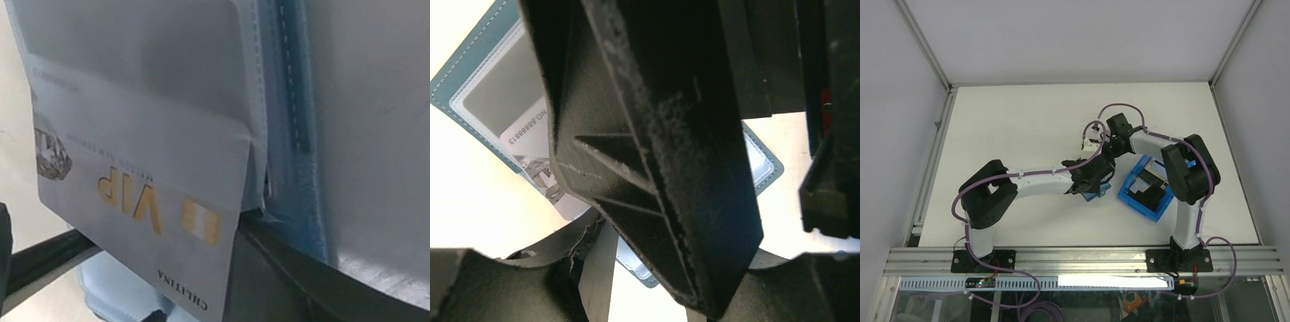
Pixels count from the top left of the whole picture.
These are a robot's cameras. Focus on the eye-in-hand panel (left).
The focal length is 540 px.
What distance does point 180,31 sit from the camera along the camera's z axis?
0.386 ft

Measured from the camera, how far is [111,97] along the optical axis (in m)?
0.142

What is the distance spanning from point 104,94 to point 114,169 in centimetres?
2.2

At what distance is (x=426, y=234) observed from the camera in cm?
12.3

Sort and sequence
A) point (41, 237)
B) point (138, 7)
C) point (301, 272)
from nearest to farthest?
point (301, 272) → point (138, 7) → point (41, 237)

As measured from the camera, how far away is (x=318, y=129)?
0.409 feet

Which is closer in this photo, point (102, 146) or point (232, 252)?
point (232, 252)

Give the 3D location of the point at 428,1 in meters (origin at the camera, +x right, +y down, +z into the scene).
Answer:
(0.036, -0.027, 0.099)

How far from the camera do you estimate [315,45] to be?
0.378 feet

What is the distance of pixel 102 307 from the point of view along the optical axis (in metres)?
0.207

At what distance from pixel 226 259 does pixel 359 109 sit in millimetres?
46

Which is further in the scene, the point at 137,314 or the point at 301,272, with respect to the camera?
the point at 137,314

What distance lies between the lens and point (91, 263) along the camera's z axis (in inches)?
7.74

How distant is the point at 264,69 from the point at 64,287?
178mm

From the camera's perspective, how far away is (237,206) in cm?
12.6

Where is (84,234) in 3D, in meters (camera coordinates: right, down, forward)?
(-0.043, 0.024, 0.173)
